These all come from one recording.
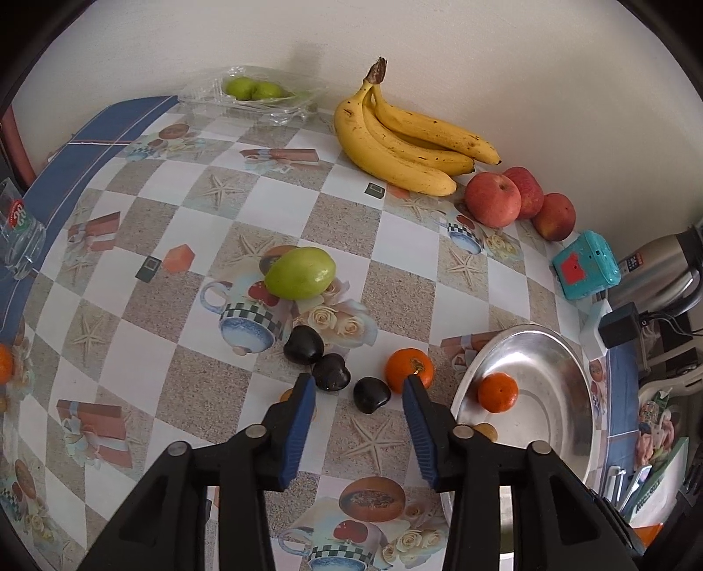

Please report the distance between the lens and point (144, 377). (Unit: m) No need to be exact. Point (144, 377) sits about 0.16 m away.
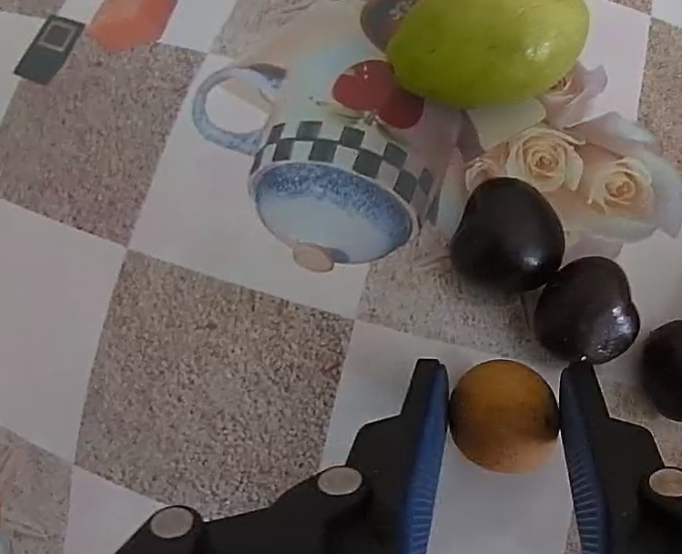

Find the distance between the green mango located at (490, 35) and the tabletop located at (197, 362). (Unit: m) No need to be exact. 0.11 m or so.
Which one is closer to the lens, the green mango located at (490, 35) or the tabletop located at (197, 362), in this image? Closer: the green mango
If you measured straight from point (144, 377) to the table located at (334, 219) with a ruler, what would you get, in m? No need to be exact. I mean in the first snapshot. Straight line: 0.22 m.
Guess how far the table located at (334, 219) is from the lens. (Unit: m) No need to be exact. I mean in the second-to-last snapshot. About 0.25 m from the camera.
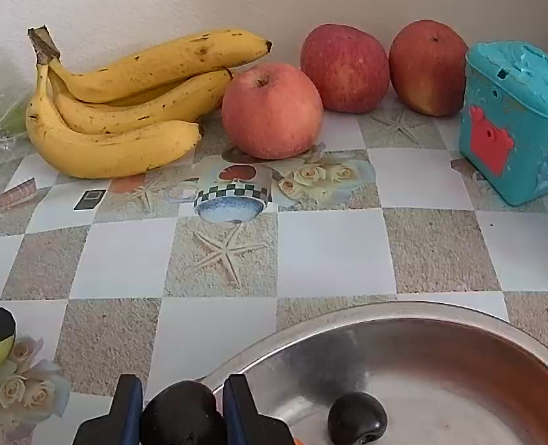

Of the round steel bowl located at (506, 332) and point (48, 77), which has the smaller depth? The round steel bowl located at (506, 332) is in front.
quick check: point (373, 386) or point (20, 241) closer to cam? Point (373, 386) is nearer.
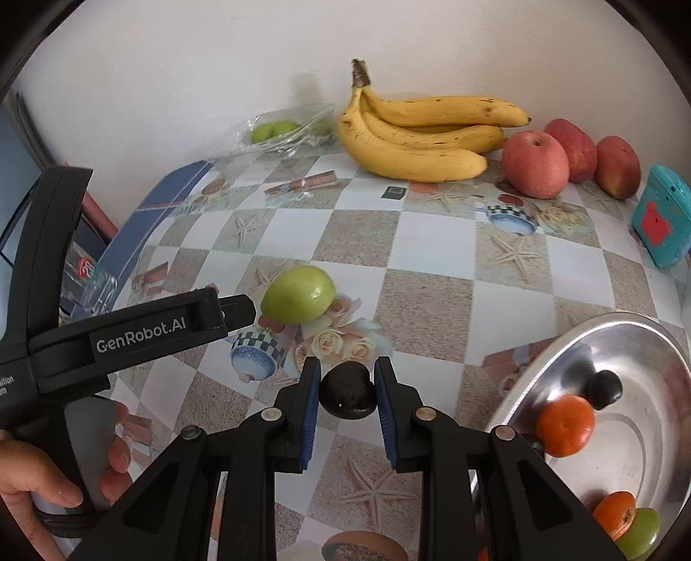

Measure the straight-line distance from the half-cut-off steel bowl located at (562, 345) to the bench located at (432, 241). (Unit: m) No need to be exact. ~0.13 m
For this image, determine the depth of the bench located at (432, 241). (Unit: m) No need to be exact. Roughly 0.20 m from the viewpoint.
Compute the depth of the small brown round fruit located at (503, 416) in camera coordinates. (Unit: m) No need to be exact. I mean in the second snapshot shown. 0.12 m.
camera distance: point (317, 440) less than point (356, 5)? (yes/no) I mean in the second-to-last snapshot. Yes
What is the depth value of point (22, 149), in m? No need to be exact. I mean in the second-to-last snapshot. About 0.38 m from the camera.
